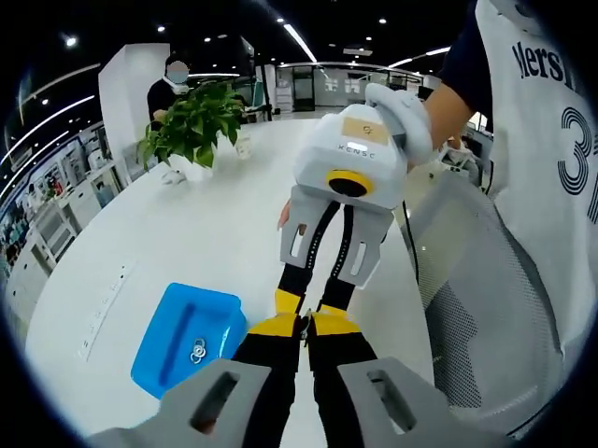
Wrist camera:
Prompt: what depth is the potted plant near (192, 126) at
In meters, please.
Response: 0.443 meters.

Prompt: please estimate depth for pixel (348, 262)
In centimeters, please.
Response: 14.6 centimeters.

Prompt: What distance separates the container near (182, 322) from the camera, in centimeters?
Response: 23.5 centimeters.

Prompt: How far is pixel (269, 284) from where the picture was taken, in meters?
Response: 0.299 meters.

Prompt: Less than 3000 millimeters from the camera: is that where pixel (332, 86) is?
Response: No.

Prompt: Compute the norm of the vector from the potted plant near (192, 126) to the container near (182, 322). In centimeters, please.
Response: 49.3 centimeters.

